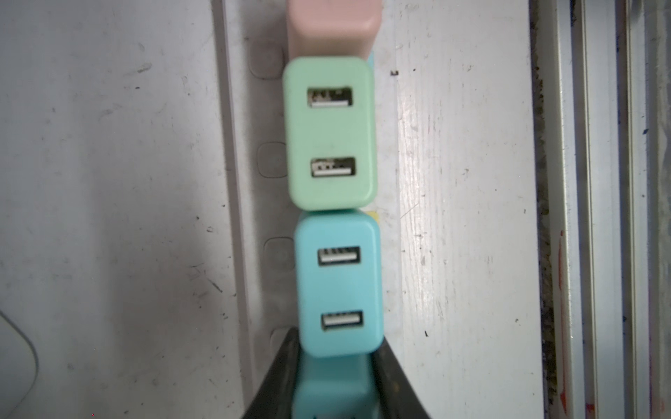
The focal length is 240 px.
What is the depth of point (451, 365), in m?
0.156
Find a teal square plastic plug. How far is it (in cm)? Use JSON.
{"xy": [329, 95], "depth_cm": 6.8}
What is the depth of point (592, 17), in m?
0.146
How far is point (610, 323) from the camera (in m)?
0.161
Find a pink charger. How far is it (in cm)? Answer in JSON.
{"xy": [329, 27], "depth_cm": 6.3}
